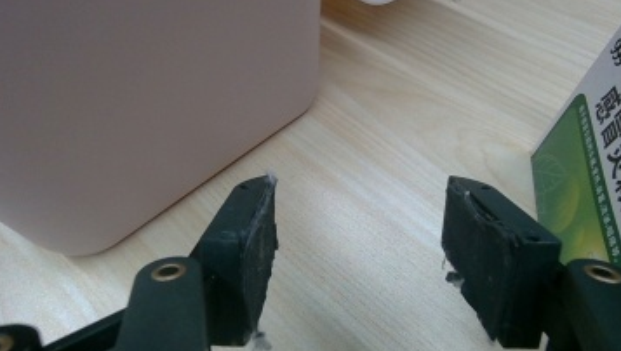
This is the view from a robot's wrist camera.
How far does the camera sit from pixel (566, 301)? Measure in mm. 63 millimetres
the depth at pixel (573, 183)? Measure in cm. 14.1 centimetres
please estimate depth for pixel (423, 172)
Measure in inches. 7.2 inches
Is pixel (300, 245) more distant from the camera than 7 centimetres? yep
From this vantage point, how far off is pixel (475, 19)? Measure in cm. 25.8 centimetres
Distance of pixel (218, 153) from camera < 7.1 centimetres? nope
